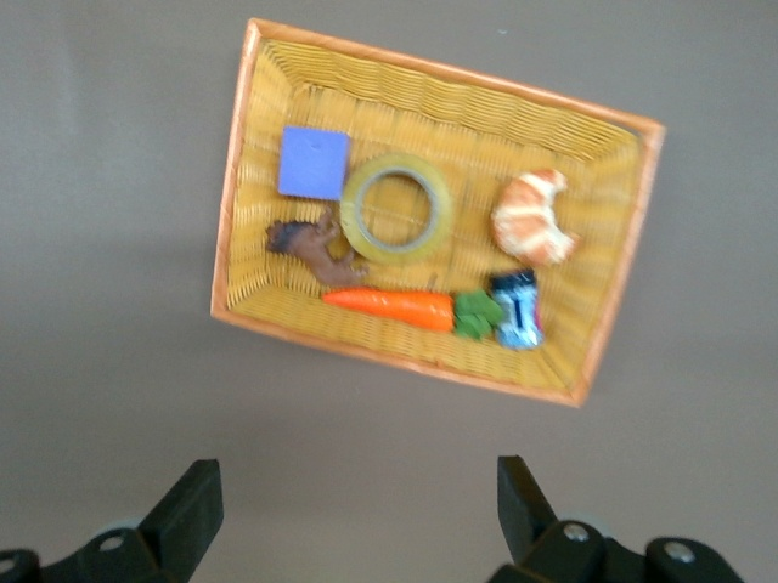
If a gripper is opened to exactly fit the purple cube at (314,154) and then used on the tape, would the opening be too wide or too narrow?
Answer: too narrow
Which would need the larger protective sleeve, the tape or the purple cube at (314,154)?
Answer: the tape
